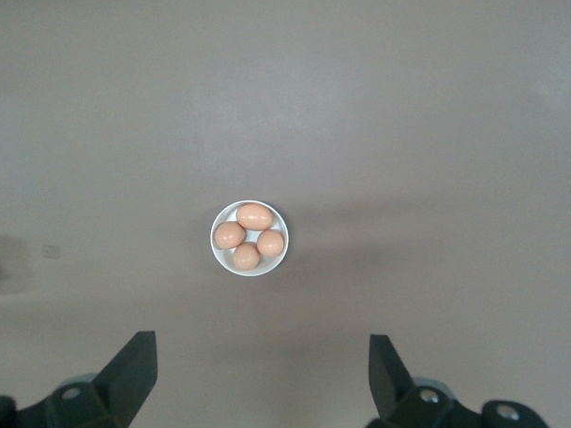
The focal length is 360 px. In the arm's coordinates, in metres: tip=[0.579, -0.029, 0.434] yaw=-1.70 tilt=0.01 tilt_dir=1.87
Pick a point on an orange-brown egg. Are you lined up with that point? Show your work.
Orange-brown egg: at (230, 234)
Where the gripper would land: (282, 218)
Gap right in the image: about -0.079 m
Gap up in the image: about -0.022 m
Image right, in the arm's axes = (cos(yaw), sin(yaw)) = (cos(-1.70), sin(-1.70)) = (-0.129, -0.992)
Image up, in the arm's axes = (-sin(yaw), cos(yaw)) = (0.992, -0.129)
Move = gap right * image right + gap up * image up = -0.079 * (-0.129, -0.992) + (-0.022) * (0.992, -0.129) = (-0.012, 0.081) m
Goal = tip + move = (0.579, -0.029) + (-0.012, 0.081) = (0.567, 0.052) m
Length of the move = sqrt((-0.012)^2 + 0.081^2) = 0.082 m
Lined up (within 0.02 m)? 0.082 >= 0.02, so no
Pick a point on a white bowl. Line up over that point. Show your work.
White bowl: at (224, 256)
Where the gripper would land: (282, 218)
Gap right in the image: about -0.091 m
Gap up in the image: about -0.058 m
Image right, in the arm's axes = (cos(yaw), sin(yaw)) = (cos(-1.70), sin(-1.70)) = (-0.129, -0.992)
Image up, in the arm's axes = (-sin(yaw), cos(yaw)) = (0.992, -0.129)
Move = gap right * image right + gap up * image up = -0.091 * (-0.129, -0.992) + (-0.058) * (0.992, -0.129) = (-0.046, 0.098) m
Goal = tip + move = (0.579, -0.029) + (-0.046, 0.098) = (0.533, 0.069) m
Length of the move = sqrt((-0.046)^2 + 0.098^2) = 0.108 m
Already lined up (within 0.02 m)? 0.108 >= 0.02, so no
